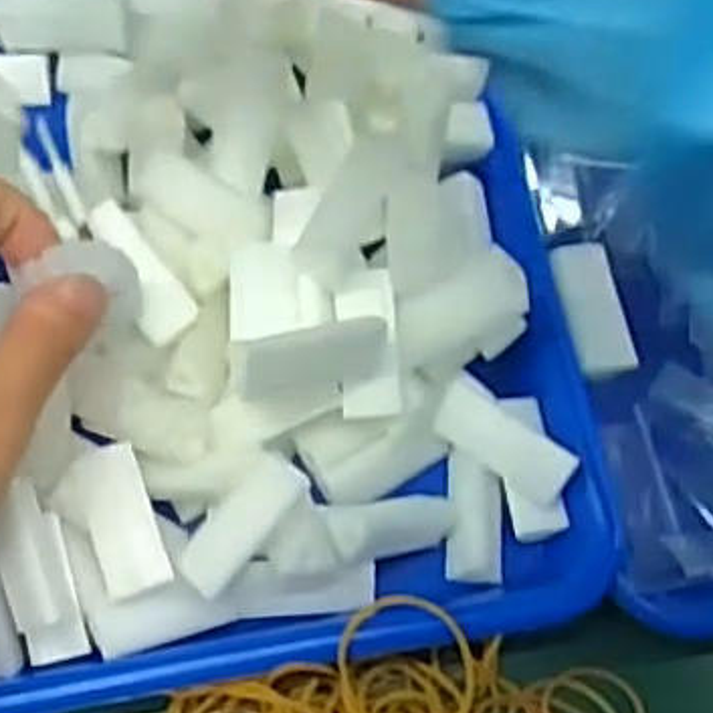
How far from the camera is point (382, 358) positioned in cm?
35.4

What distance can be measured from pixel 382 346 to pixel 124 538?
0.320 feet

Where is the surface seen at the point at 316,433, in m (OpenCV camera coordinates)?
(-0.013, 0.025, 0.366)

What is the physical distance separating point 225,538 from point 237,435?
0.04 m

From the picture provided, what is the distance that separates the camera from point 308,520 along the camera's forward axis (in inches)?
13.12

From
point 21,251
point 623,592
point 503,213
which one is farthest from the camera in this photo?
point 503,213

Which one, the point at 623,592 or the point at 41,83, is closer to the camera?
the point at 623,592

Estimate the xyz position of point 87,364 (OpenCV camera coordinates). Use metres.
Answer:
(-0.086, 0.003, 0.357)

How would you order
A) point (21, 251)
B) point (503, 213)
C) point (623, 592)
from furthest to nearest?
1. point (503, 213)
2. point (623, 592)
3. point (21, 251)

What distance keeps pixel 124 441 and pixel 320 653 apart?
0.09 metres

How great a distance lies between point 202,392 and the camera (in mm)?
350

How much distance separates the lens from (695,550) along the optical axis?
1.228 ft

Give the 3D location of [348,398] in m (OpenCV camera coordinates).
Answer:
(-0.003, 0.014, 0.357)

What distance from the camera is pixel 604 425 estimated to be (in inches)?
16.12

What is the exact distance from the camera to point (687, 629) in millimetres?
357

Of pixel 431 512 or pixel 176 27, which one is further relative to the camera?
pixel 176 27

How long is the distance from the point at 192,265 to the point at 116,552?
3.80 inches

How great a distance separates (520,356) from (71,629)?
17.3cm

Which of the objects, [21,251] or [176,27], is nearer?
[21,251]

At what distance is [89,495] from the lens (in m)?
0.34

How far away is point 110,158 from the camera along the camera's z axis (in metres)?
0.39

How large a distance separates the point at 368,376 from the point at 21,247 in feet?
0.37

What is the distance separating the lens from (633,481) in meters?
0.40
